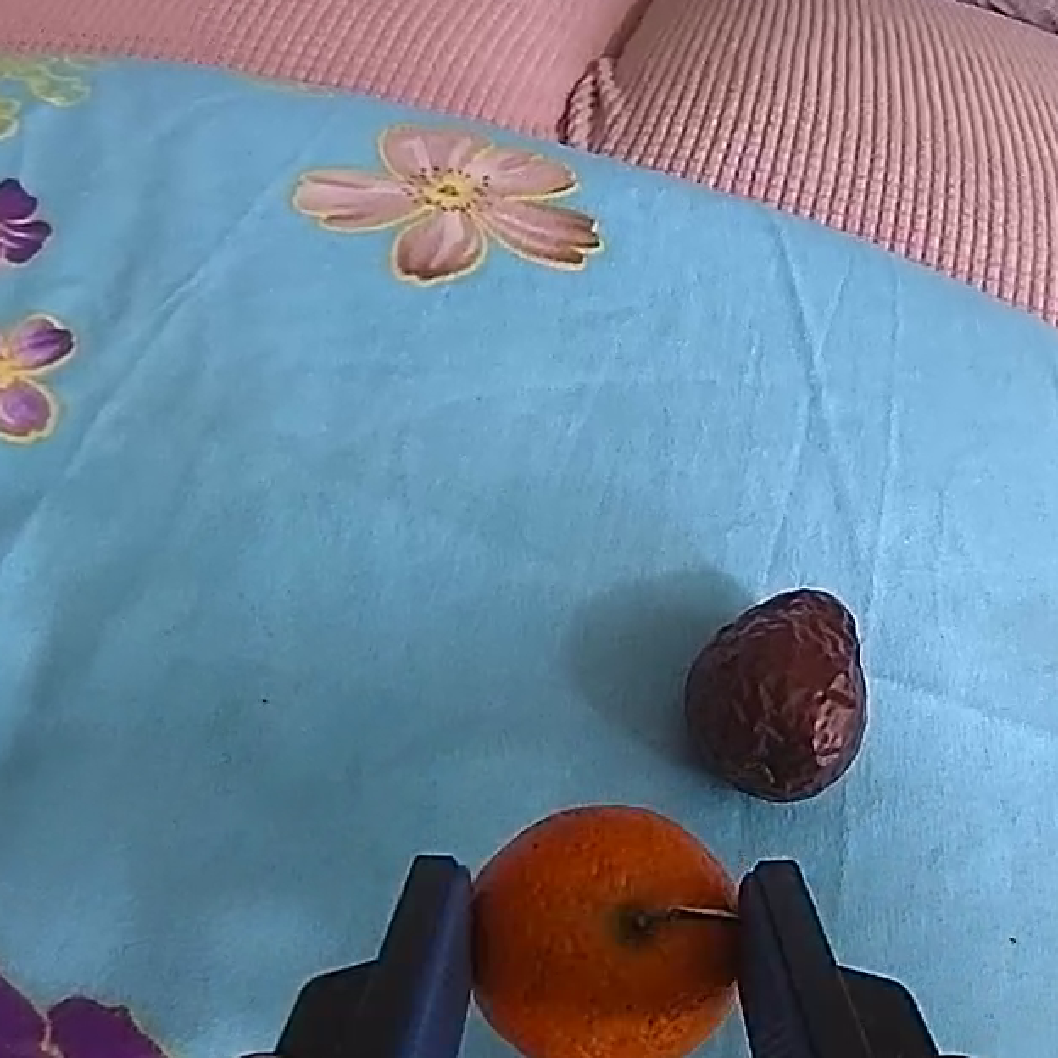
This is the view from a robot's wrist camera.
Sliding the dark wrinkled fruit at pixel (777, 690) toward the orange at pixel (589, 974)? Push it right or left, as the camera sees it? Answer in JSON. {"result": "left"}
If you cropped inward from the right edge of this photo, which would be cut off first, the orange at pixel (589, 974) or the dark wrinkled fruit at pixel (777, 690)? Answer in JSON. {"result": "the dark wrinkled fruit"}
